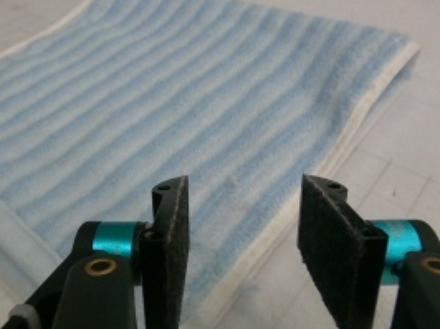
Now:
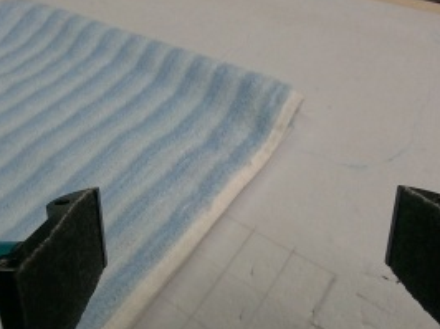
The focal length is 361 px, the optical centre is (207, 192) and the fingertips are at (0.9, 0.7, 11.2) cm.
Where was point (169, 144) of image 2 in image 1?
[299, 90]
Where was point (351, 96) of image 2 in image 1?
out of view
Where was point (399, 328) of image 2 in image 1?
out of view
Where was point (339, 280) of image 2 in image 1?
out of view
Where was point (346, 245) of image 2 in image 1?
out of view
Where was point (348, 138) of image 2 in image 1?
out of view
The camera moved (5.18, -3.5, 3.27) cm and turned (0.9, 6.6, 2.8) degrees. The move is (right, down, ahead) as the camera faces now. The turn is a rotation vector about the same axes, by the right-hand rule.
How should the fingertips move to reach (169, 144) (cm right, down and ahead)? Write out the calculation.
In image 1: (299, 90)
Lens distortion: small
With the camera's turn undone = (299, 90) rotated by (-0.9, -6.6, -2.8) degrees = (251, 95)
Shift in x = 251 - 169 = 82 px
Pixels from centre = 251 - 207 = 44 px
Depth = (focal length * move right - pixels from centre * move ahead) / shift = (361 * 5.18 - 44 * 3.27) / 82 = (1869.98 - 143.88) / 82 = 1726.1 / 82 = 21.0 cm
Right of the camera = (x - centre x) * depth / focal length = (169 - 207) * 21.0 / 361 = -2.2 cm
Down from the camera = (y - centre y) * depth / focal length = (144 - 192) * 21.0 / 361 = -2.8 cm
From the fingertips = (right, down, depth) - fingertips = (-2.2, -2.8, 21.0) - (0.9, 0.7, 11.2) = (-3.1, -3.5, 9.8) cm
If I closed now, would that point be between the fingertips? no
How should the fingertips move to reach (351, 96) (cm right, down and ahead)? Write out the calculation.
In image 1: out of view, so can't triangulate
Estimated depth: about 22.5 cm
Right of the camera = (x - centre x) * depth / focal length = (351 - 207) * 22.5 / 361 = 9.0 cm
Down from the camera = (y - centre y) * depth / focal length = (96 - 192) * 22.5 / 361 = -6.0 cm
From the fingertips = (right, down, depth) - fingertips = (9.0, -6.0, 22.5) - (0.9, 0.7, 11.2) = (8.1, -6.7, 11.3) cm
If I closed now, would that point be between the fingertips? no
